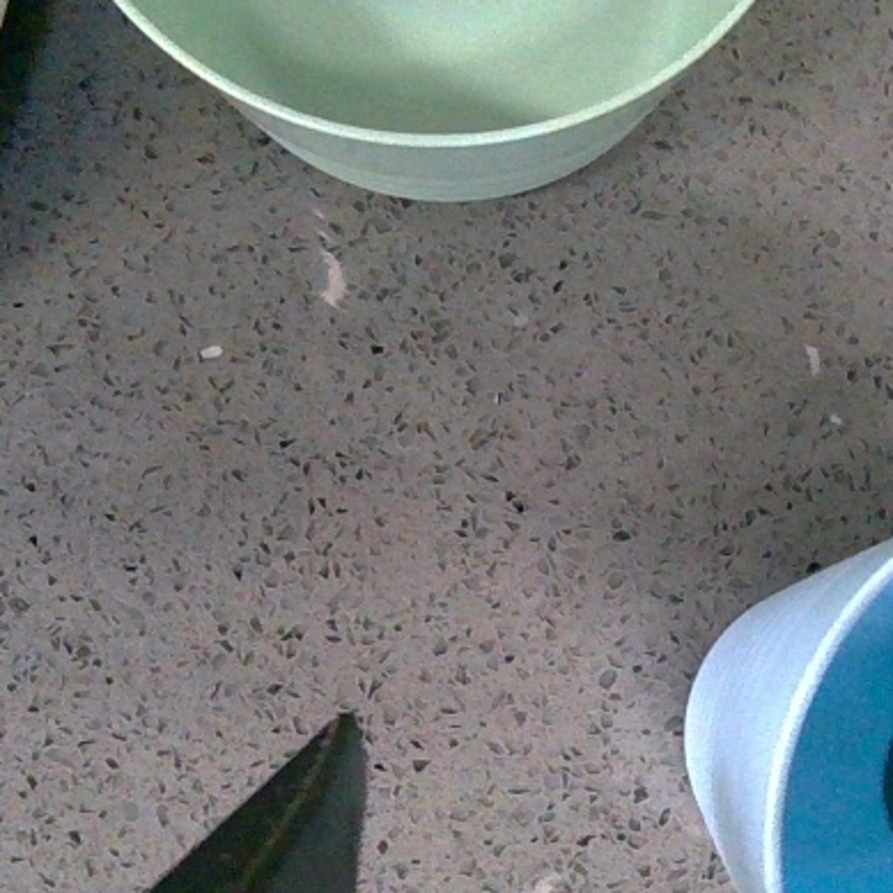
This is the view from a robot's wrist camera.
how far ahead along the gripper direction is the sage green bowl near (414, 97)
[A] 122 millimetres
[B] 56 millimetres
[A] 122 millimetres
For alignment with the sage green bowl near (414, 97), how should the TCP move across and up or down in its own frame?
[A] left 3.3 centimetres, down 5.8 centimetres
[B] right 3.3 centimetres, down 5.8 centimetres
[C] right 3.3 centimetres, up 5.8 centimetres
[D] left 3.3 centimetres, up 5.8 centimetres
[D] left 3.3 centimetres, up 5.8 centimetres
